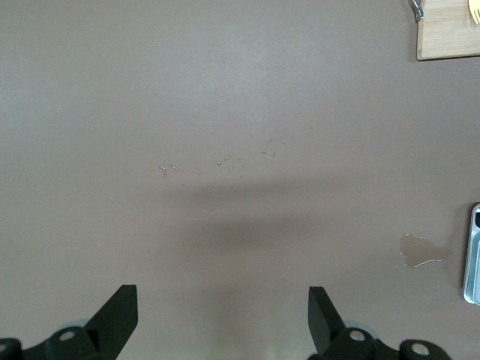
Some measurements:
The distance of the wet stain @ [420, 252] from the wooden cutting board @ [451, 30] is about 39.3 centimeters.
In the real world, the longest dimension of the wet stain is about 8.8 centimeters.
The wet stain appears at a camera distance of 55.8 centimeters.
